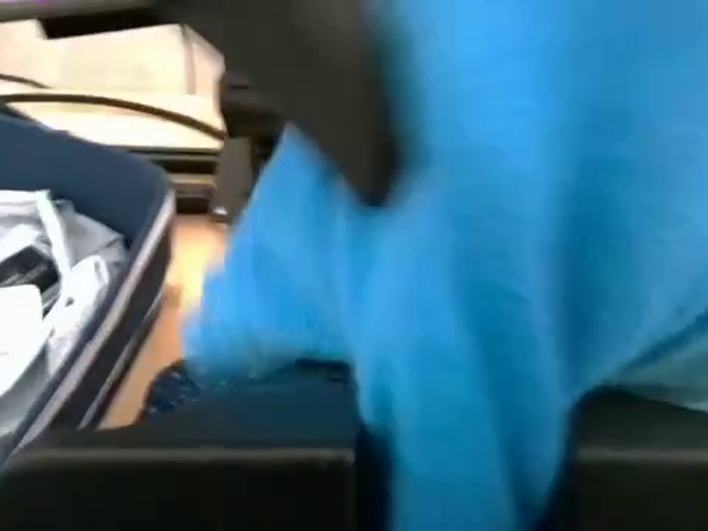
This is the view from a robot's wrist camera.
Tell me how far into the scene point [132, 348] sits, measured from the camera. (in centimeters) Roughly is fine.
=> 36
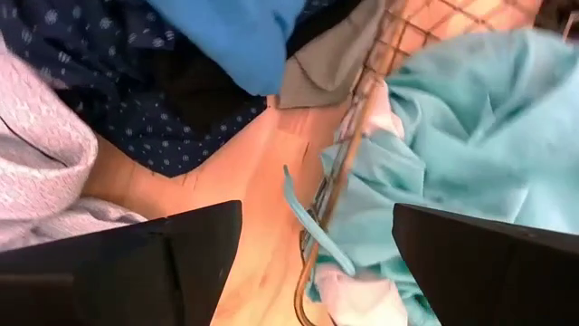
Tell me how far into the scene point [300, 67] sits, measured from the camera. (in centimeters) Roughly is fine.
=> 26
